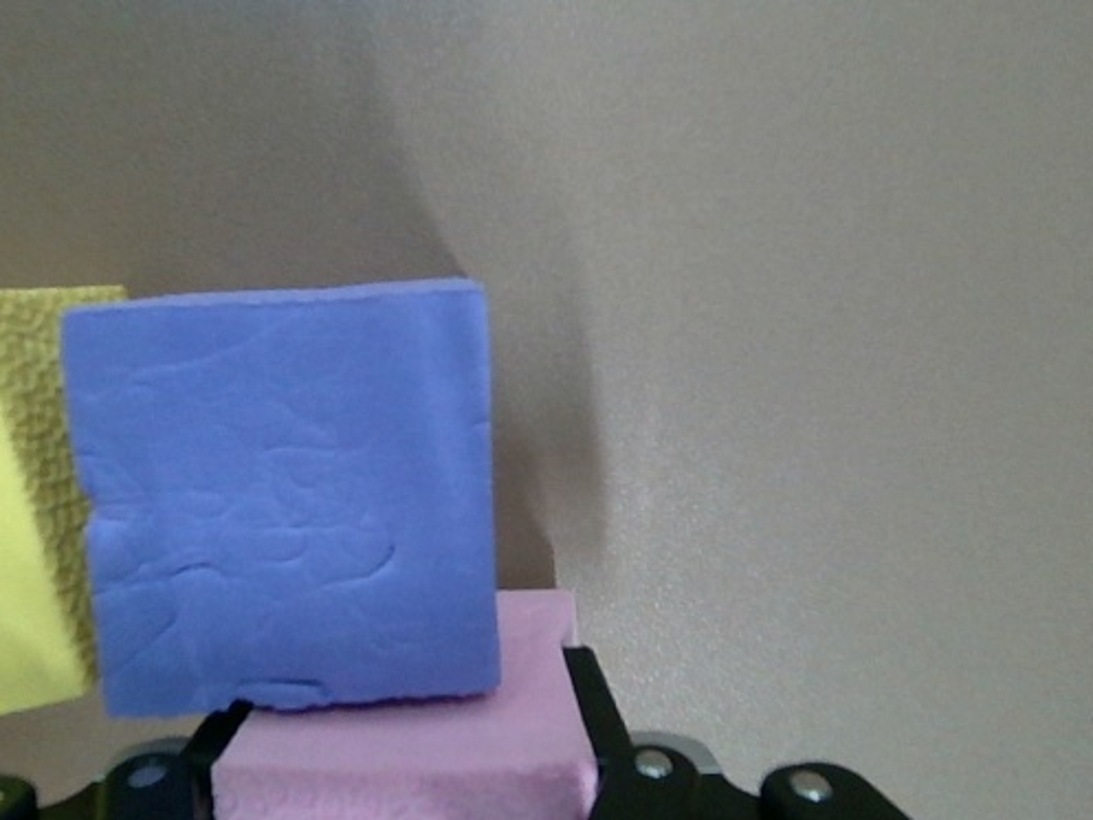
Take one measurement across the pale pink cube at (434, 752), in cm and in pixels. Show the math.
Real size ~ 5.0 cm
Edges: (211, 773), (586, 739)
Size in the image = sqrt((586 - 211)**2 + (773 - 739)**2) = 377 px
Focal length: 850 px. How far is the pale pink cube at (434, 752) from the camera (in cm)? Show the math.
Distance = focal length * real size / size in the image = 850 * 5.0 / 377 = 11.3 cm
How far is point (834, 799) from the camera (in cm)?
10.3
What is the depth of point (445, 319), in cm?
11.9
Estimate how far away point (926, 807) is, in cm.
19.4
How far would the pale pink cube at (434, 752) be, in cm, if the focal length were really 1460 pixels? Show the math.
Distance = focal length * real size / size in the image = 1460 * 5.0 / 377 = 19.4 cm
